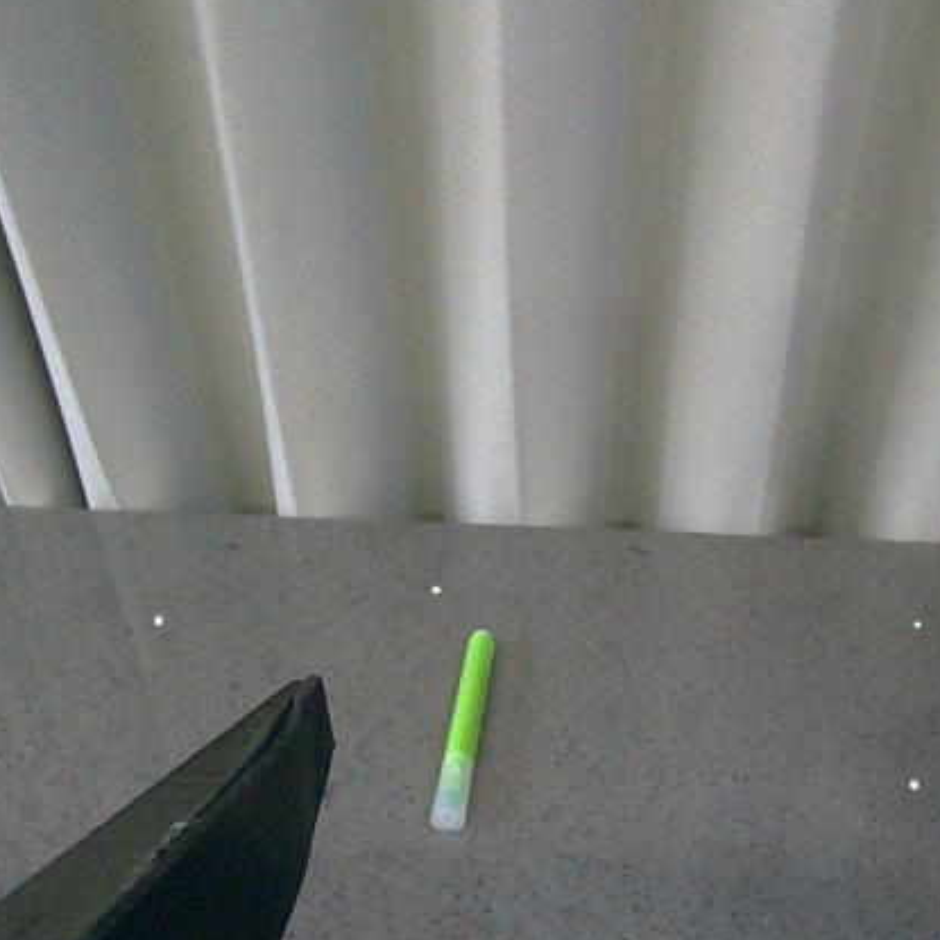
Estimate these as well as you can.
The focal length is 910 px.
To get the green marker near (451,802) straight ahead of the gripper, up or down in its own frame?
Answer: down
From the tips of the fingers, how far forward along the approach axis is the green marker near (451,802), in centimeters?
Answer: 23.2 cm
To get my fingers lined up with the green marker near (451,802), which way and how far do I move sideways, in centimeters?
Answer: left: 8.1 cm
